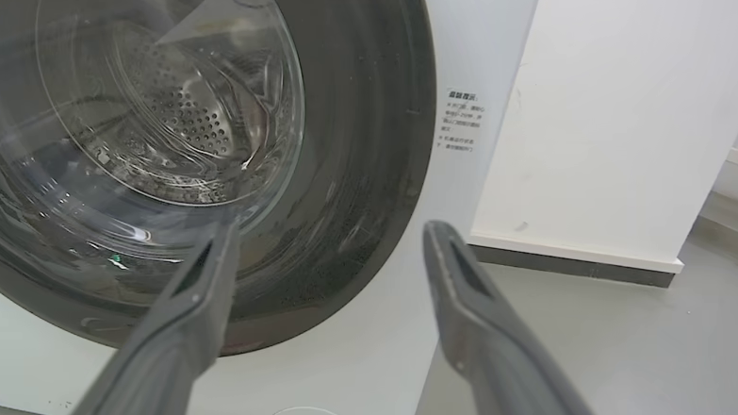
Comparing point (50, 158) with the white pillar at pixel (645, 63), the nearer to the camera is point (50, 158).
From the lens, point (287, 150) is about 39 centimeters away.
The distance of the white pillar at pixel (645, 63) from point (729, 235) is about 89 centimeters.
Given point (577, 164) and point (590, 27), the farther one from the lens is point (577, 164).
